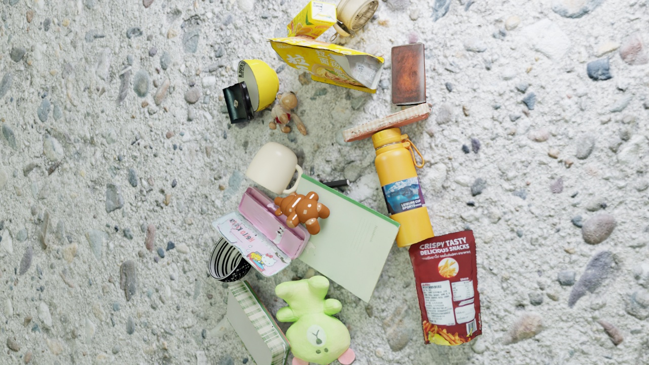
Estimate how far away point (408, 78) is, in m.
0.949
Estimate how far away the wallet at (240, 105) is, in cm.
108.0
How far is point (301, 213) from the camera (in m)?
0.951
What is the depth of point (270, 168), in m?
0.989
